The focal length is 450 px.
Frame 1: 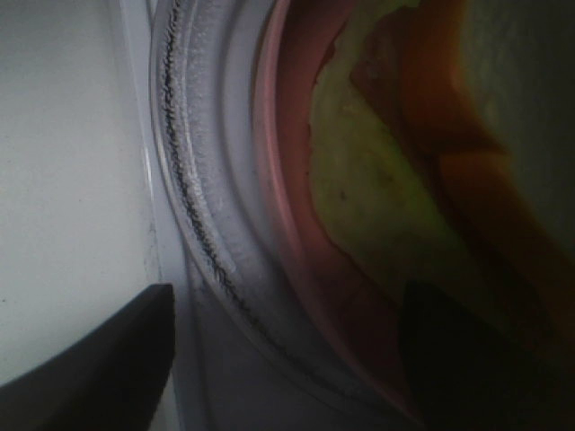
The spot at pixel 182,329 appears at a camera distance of 5.8 inches.
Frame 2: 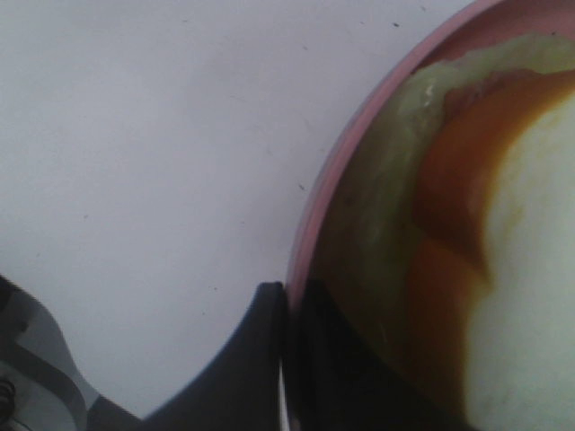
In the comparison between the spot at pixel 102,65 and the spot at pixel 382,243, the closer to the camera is the spot at pixel 382,243.
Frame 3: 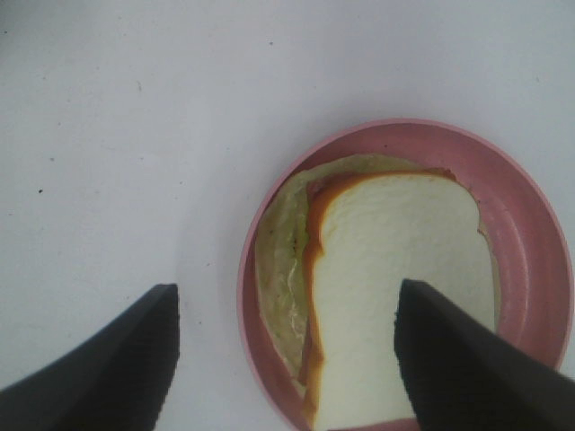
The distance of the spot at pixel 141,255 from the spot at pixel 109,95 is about 3.9 inches.
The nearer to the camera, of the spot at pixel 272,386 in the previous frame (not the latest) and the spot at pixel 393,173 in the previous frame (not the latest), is the spot at pixel 272,386 in the previous frame (not the latest).
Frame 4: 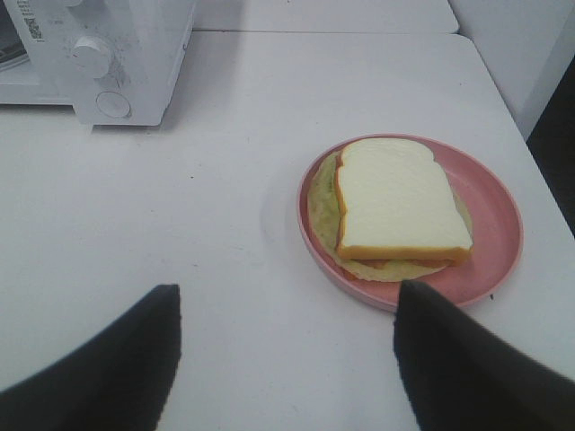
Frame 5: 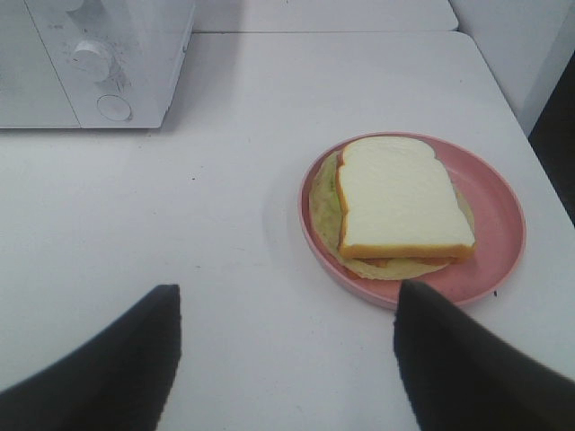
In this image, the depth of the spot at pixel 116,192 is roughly 18.9 inches.
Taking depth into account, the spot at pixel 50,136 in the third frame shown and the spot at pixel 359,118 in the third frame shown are 7.6 inches apart.
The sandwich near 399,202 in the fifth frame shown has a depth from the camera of 15.7 inches.
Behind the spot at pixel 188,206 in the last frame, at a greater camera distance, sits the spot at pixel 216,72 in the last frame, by 6.3 inches.
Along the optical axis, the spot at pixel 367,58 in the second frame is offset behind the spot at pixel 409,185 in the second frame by 6.0 inches.
